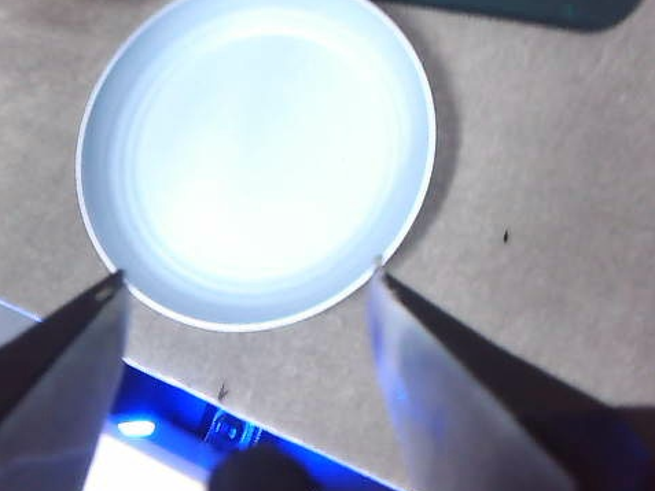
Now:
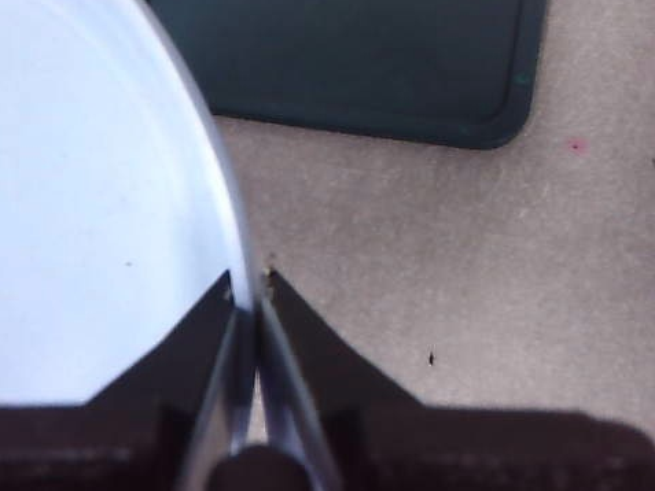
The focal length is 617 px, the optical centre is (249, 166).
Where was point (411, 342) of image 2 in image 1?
[486, 219]
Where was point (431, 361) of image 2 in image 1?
[506, 239]
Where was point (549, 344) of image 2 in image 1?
[636, 231]
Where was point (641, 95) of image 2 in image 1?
out of view
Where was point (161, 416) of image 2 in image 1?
on the gripper
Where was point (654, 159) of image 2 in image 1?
out of view
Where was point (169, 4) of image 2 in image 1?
out of view
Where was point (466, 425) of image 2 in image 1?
on the gripper
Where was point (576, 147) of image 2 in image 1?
out of view
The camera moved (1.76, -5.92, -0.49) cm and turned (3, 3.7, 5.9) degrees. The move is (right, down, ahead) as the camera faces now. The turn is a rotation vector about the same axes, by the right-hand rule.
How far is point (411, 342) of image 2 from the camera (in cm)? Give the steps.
Match in image 1: (486, 219)
Lens distortion: small
With the camera's turn undone = (486, 219) rotated by (-3, -3.7, -5.9) degrees = (448, 228)
Shift in y = 228 - 342 = -114 px
Pixels from centre = 228 - 166 = 62 px
Depth = (focal length · move down - pixels from centre · move ahead) / shift = (617 · (-5.92) - 62 · (-0.49)) / (-114) = (-3652.64 - (-30.38)) / (-114) = -3622.26 / (-114) = 31.8 cm
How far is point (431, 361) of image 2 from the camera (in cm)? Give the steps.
Match in image 1: (506, 239)
Lens distortion: small
With the camera's turn undone = (506, 239) rotated by (-3, -3.7, -5.9) degrees = (470, 245)
Shift in y = 245 - 361 = -116 px
Pixels from centre = 245 - 166 = 79 px
Depth = (focal length · move down - pixels from centre · move ahead) / shift = (617 · (-5.92) - 79 · (-0.49)) / (-116) = (-3652.64 - (-38.71)) / (-116) = -3613.93 / (-116) = 31.2 cm
